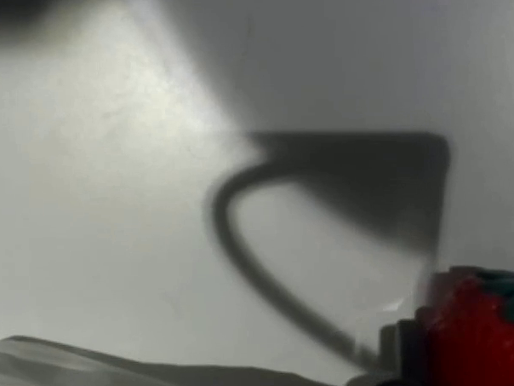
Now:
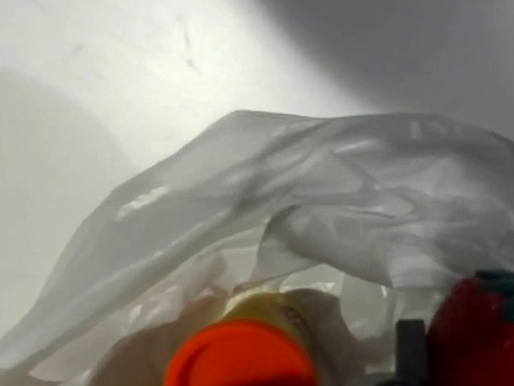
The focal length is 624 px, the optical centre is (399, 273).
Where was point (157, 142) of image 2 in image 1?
out of view
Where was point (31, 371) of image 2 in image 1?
out of view
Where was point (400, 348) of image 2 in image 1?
on the gripper
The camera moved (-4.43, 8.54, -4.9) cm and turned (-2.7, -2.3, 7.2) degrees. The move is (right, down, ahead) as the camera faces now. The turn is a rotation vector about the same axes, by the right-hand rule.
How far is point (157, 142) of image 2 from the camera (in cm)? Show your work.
Same point in image 1: out of view, so can't triangulate
Depth ≈ 23.8 cm
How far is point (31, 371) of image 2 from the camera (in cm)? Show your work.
Same point in image 1: out of view, so can't triangulate
Depth ≈ 19.0 cm
